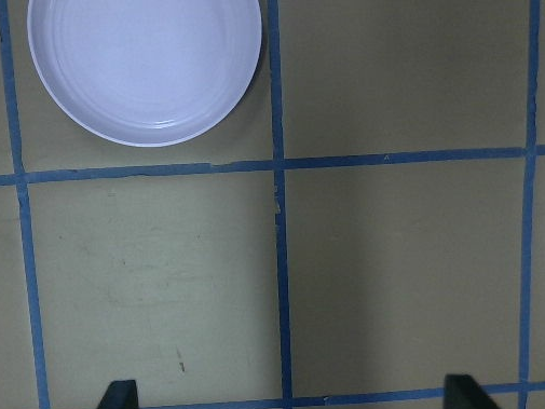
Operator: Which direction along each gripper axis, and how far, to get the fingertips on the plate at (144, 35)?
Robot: Left by 4.3 inches, up by 7.1 inches and forward by 12.2 inches
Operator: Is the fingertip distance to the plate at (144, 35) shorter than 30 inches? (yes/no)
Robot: Yes
